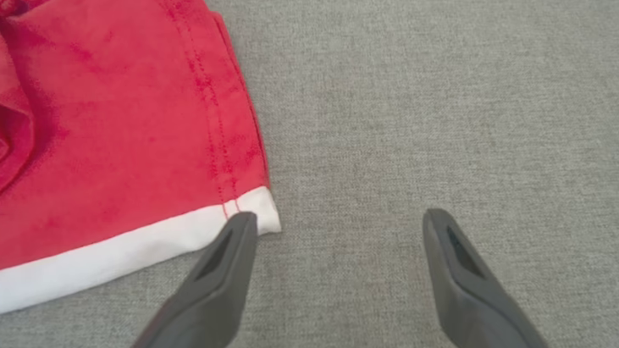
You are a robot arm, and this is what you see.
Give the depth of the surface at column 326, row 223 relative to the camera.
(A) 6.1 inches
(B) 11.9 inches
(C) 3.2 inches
A
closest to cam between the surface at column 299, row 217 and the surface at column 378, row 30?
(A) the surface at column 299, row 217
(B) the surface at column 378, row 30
A
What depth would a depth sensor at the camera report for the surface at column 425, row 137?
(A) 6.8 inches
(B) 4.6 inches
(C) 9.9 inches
A
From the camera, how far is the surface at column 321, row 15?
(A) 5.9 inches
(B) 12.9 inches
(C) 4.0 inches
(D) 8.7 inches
D
